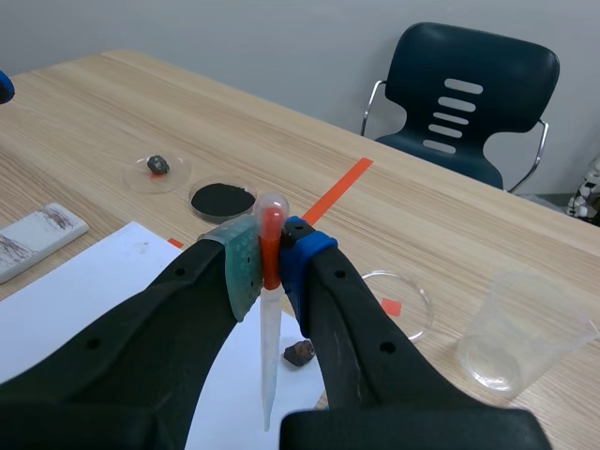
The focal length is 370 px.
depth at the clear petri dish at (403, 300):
403 mm.
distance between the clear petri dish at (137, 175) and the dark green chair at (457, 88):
952 mm.
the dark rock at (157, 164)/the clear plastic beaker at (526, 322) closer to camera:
The clear plastic beaker.
